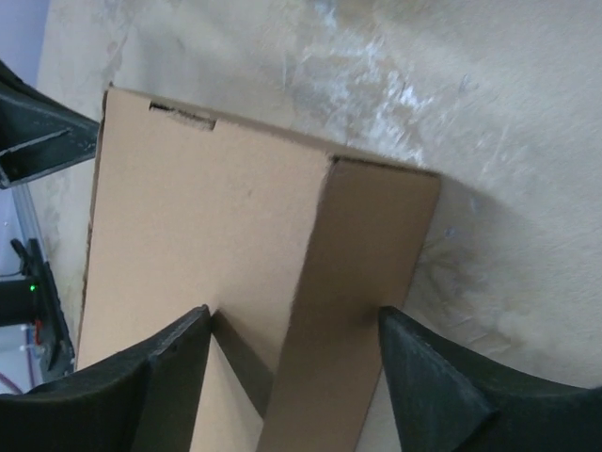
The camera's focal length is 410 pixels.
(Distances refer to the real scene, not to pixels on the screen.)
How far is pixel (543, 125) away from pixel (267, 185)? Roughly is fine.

4 in.

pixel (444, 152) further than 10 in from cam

No.

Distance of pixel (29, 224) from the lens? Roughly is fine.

26 in.

